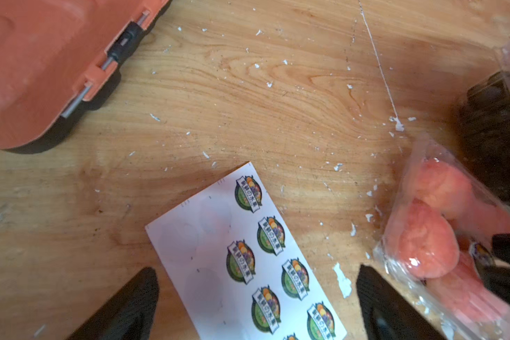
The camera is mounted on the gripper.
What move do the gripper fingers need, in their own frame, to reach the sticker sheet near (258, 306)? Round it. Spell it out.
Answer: Zero centimetres right, five centimetres down, two centimetres forward
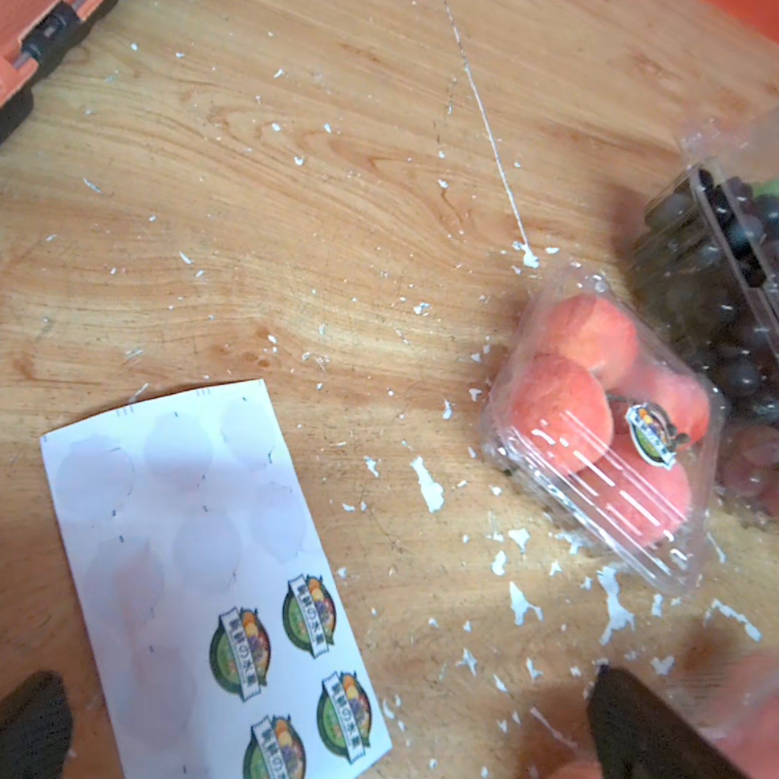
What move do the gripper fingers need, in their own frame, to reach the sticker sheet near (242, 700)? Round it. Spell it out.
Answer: Two centimetres left, six centimetres down, four centimetres forward
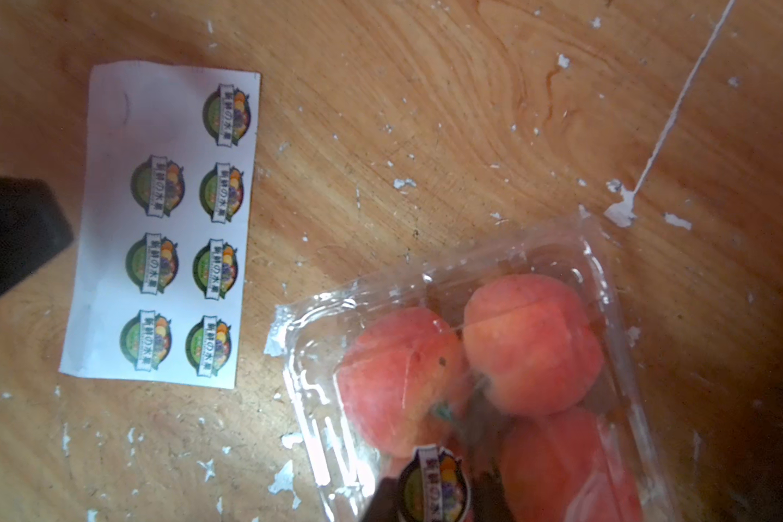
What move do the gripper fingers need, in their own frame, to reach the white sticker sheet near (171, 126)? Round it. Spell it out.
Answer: Eleven centimetres left, eight centimetres up, ten centimetres forward
